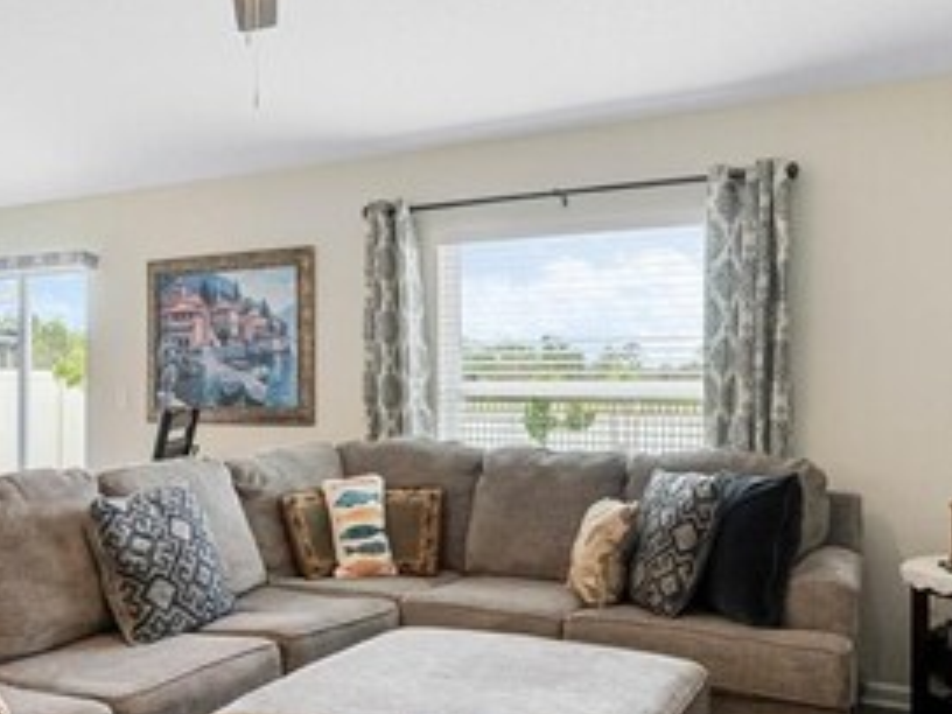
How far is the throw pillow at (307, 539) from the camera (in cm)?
400.0
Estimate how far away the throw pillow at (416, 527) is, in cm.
410.2
